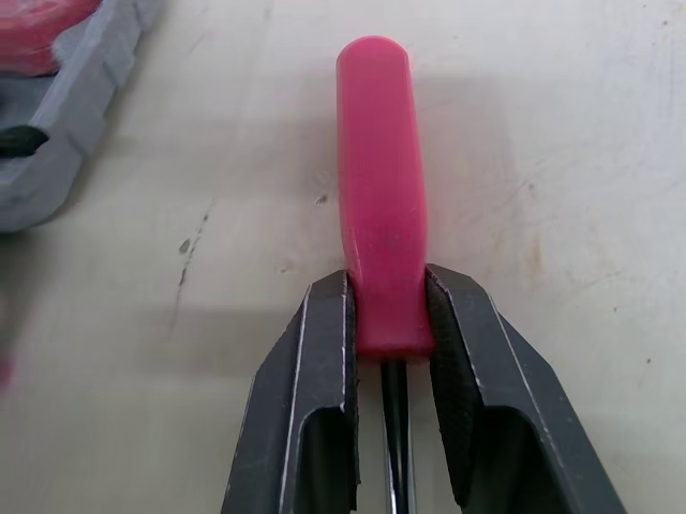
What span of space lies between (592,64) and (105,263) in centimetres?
16.0

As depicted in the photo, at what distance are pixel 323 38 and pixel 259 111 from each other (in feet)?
0.126

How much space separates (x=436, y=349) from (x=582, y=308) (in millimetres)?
46

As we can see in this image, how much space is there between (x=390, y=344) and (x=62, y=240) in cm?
9.2

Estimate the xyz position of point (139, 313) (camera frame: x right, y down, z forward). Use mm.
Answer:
(-51, 14, 102)

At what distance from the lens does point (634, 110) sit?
0.419ft

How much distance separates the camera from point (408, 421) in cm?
8.5

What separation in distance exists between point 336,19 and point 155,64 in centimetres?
6.3

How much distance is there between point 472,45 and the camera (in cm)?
14.1

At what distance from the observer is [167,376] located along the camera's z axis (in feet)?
0.314

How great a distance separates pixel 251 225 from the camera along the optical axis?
0.370ft

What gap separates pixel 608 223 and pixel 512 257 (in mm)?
29

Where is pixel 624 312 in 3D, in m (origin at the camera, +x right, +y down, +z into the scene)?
(0.068, 0.013, 0.101)

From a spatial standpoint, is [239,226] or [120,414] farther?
[239,226]

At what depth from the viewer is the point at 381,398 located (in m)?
0.092

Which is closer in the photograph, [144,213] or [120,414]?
[120,414]

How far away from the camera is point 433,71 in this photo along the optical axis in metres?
0.136

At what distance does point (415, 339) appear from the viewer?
3.22 inches

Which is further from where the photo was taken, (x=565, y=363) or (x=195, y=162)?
(x=195, y=162)

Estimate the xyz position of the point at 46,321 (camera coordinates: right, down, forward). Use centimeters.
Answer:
(-7.4, 1.6, 10.1)

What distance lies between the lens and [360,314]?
8.6 cm
